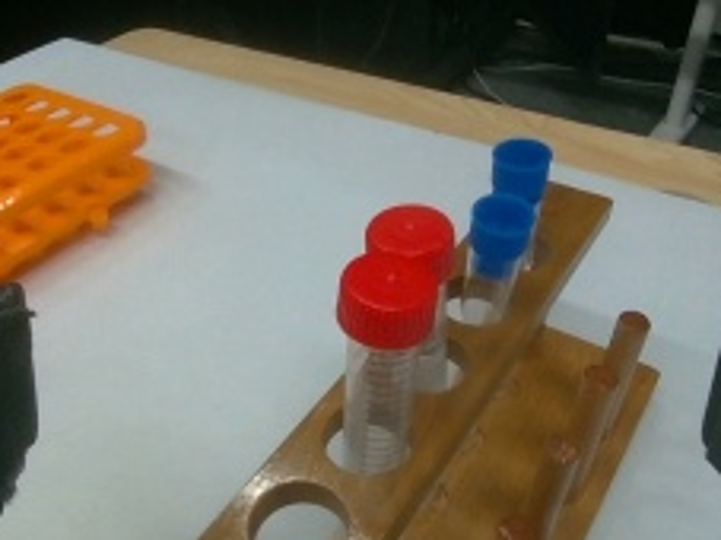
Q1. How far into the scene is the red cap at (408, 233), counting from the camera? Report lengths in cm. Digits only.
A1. 15.9

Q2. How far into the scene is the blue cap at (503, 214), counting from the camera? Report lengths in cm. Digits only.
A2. 18.0

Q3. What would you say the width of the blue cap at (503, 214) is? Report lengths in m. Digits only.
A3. 0.014

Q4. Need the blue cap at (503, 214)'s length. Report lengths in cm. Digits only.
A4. 2.1

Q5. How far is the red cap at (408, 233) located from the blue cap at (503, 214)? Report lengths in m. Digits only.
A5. 0.036

